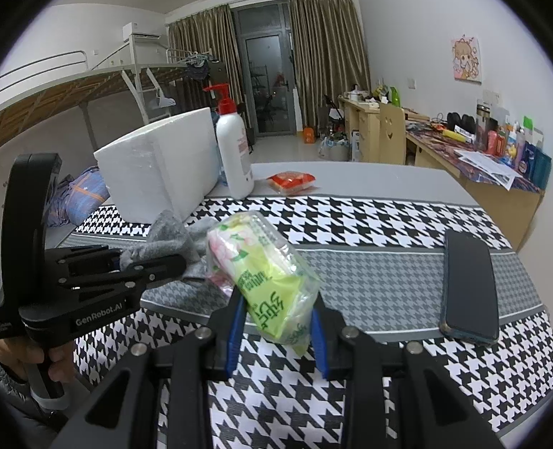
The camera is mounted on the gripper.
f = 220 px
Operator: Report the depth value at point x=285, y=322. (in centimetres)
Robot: 9.0 centimetres
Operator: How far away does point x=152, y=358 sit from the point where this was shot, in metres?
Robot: 0.059 metres
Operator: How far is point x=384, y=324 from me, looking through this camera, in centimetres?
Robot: 16.5 centimetres
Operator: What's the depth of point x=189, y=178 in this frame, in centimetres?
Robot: 34.3 centimetres
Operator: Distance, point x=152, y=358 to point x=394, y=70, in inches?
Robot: 111.7 inches
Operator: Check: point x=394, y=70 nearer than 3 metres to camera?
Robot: yes
